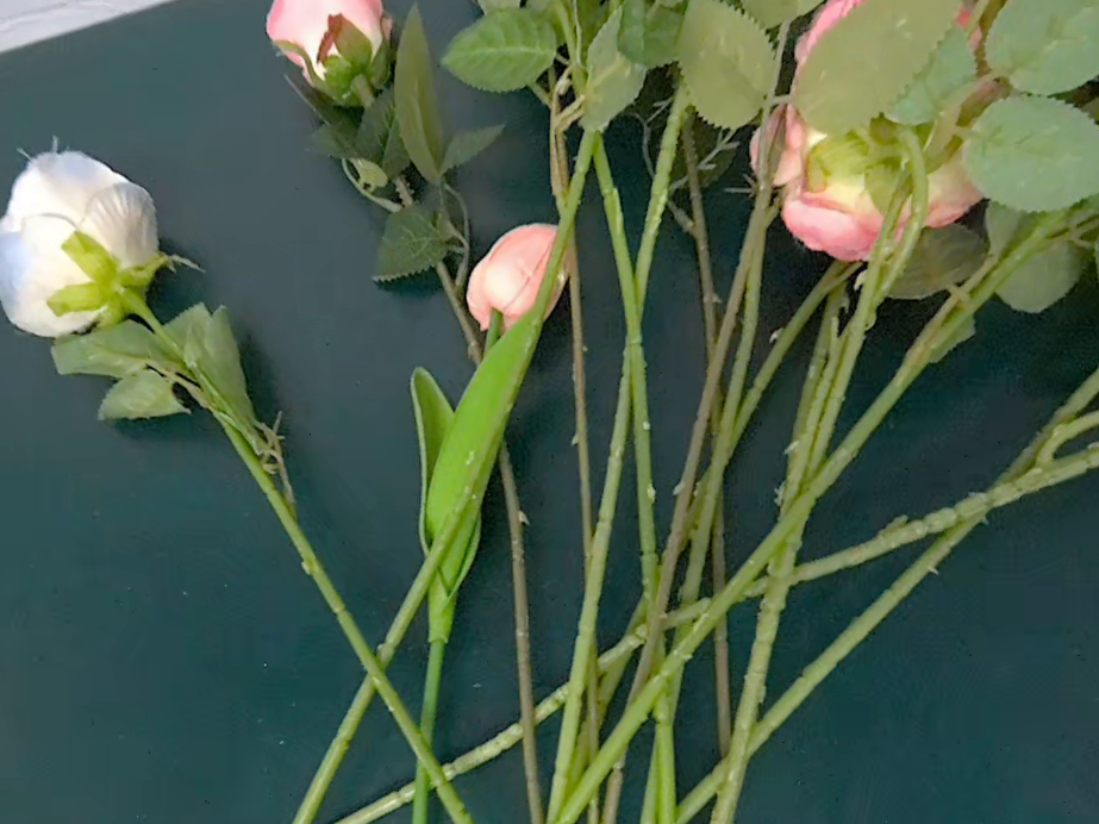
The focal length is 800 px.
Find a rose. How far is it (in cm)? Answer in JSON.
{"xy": [76, 233], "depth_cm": 34.2}
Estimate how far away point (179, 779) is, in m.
0.31
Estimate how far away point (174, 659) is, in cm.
32.6
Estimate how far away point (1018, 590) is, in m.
0.25
